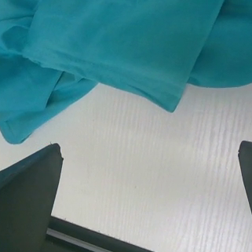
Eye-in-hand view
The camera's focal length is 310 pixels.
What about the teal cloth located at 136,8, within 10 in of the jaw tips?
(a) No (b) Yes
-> b
